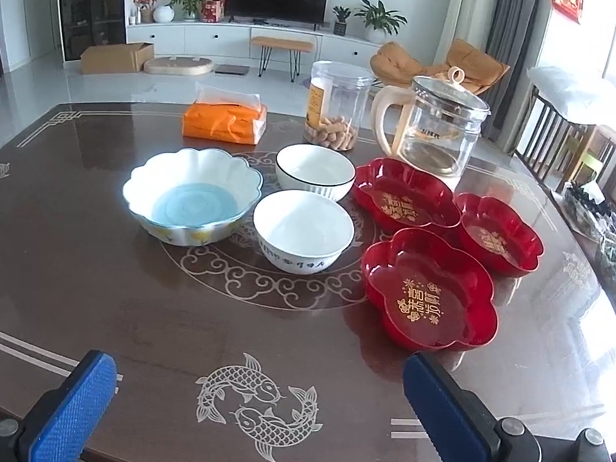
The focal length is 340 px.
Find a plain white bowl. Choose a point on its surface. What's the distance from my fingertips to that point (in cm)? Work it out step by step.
Where the fingertips would meet: at (257, 343), depth ≈ 13.1 cm
Plain white bowl: at (303, 230), depth ≈ 40.9 cm
Forward = object depth - fingertip depth = 40.9 - 13.1 = 27.8 cm
Right of the fingertips ≈ 5.5 cm
Down from the fingertips ≈ -6.4 cm
Straight-line distance = sqrt(forward^2 + right^2 + down^2) = sqrt(27.8^2 + 5.5^2 + (-6.4)^2) = 29.1 cm
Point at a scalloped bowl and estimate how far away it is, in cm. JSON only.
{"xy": [190, 197], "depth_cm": 46.8}
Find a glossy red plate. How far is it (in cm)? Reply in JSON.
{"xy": [433, 295], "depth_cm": 37.8}
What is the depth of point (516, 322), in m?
0.358
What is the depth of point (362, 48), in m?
2.378
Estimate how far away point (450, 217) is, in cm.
46.5
